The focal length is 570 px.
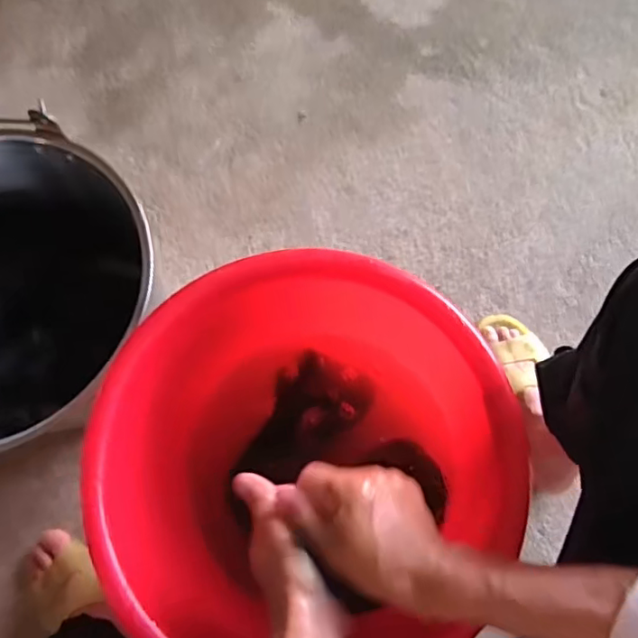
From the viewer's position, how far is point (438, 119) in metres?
0.92

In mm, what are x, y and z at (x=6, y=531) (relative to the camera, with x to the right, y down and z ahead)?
(-421, 290, 802)

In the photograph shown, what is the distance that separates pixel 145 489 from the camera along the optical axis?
19.49 inches

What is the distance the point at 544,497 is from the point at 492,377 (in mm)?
384

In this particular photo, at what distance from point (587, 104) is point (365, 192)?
39.5cm

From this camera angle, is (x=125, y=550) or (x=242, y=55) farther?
(x=242, y=55)

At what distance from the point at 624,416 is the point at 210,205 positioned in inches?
27.43

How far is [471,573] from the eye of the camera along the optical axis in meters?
0.35

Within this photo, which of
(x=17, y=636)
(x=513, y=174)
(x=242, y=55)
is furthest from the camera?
(x=242, y=55)

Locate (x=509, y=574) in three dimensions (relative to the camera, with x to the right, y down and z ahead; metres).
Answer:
(0.121, 0.162, 0.348)

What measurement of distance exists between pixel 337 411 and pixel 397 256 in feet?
1.05

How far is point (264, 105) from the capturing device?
952 mm

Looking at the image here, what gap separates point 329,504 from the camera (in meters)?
0.39

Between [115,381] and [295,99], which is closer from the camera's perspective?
[115,381]

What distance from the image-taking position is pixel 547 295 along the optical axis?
825mm

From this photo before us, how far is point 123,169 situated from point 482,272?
0.58 m

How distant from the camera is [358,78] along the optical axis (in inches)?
37.47

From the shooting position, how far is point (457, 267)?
85.7cm

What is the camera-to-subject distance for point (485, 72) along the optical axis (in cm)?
93.1

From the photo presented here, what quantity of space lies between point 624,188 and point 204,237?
66.6cm

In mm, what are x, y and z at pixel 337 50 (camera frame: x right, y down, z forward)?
(34, -450, 967)

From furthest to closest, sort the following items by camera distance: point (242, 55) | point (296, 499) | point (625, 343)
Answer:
point (242, 55)
point (296, 499)
point (625, 343)

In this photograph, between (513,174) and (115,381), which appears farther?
(513,174)
